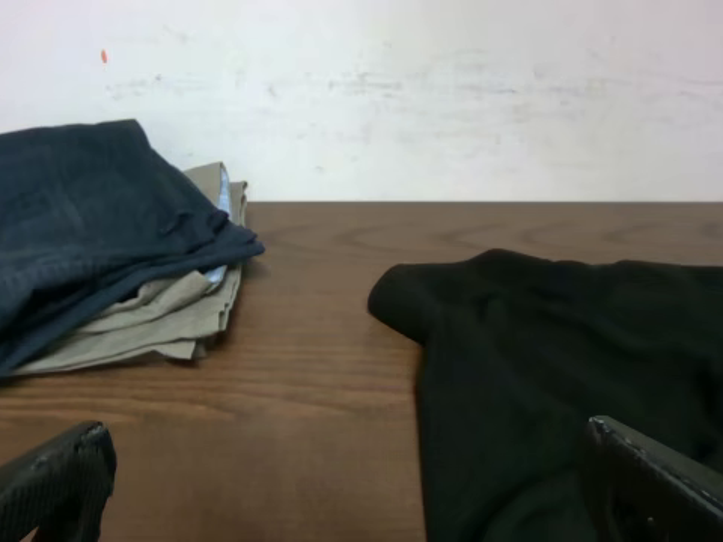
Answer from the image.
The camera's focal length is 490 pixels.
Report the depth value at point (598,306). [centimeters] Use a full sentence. The estimated depth of point (598,306) from the camera is 41.5 cm.
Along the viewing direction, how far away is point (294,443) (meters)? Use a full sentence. Relative to the camera, point (294,443) sits at a depth of 0.299 m.
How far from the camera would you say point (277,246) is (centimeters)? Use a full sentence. From the viewpoint of this photo, point (277,246) is 51.6 cm away.
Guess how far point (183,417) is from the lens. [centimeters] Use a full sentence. The camera is separated from point (183,417) by 31.1 cm.
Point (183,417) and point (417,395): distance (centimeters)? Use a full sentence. Point (417,395) lies at a distance from point (183,417) of about 15.6 cm.
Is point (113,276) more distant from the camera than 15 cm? yes
